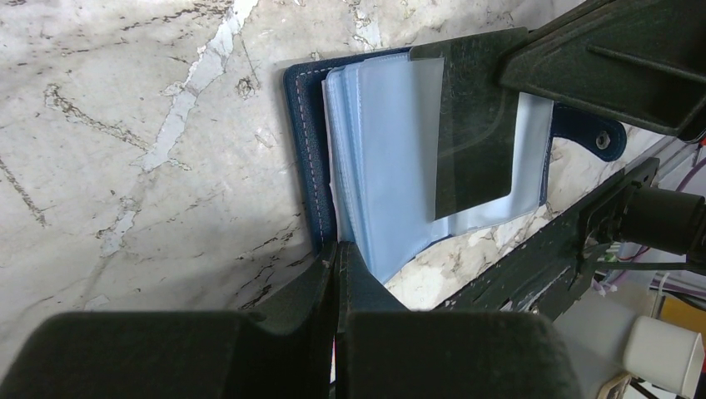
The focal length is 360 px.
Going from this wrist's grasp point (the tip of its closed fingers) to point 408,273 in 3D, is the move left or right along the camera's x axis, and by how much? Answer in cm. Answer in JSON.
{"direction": "right", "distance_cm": 3.6}

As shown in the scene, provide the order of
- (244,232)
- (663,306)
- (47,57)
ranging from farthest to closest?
(663,306) → (244,232) → (47,57)

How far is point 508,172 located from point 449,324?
18.0 centimetres

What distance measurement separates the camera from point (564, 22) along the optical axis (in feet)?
0.503

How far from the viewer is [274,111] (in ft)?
0.411

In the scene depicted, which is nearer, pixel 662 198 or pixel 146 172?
pixel 146 172

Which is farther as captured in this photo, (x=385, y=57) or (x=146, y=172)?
(x=385, y=57)

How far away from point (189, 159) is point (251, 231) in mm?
34

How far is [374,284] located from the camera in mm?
96

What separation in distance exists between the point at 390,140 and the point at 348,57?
3.6 cm

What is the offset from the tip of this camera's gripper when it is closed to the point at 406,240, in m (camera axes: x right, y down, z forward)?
(0.031, -0.001, 0.022)

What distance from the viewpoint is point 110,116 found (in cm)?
9.7

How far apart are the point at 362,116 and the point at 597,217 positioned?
1.031ft

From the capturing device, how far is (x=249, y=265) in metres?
0.135

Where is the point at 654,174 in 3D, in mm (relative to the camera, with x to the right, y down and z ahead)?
(370, -38, 442)

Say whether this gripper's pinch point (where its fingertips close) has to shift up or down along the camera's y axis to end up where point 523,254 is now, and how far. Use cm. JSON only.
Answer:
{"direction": "down", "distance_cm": 2.1}

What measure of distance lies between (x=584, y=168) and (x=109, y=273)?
0.348 meters

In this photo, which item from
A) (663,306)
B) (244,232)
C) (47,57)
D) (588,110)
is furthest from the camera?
(663,306)

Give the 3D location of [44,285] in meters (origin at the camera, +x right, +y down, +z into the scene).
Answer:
(-0.085, 0.022, 0.098)

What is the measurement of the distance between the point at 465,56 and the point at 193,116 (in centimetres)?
11.4

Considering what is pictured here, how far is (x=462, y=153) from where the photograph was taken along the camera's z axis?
174mm

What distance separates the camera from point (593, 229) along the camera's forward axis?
0.346 metres

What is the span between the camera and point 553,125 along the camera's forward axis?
0.208 meters

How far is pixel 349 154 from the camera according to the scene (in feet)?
0.445

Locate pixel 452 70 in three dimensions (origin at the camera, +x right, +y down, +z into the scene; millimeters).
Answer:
(41, -58, 155)

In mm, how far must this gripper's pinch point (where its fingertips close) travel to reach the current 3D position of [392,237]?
28

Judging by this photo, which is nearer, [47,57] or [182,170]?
[47,57]
